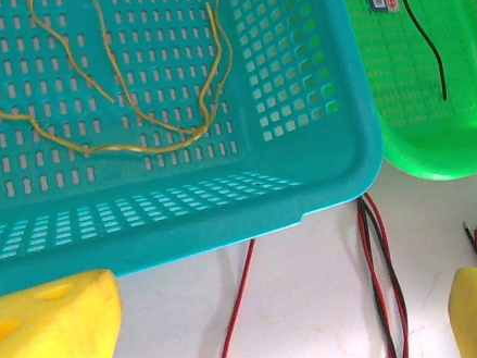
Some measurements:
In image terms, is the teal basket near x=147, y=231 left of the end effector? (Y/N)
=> Y.
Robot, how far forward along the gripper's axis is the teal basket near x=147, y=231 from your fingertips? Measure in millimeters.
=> 79 millimeters.
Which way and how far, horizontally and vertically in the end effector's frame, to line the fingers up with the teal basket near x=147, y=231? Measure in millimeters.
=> 59 millimeters to the left, 47 millimeters down.
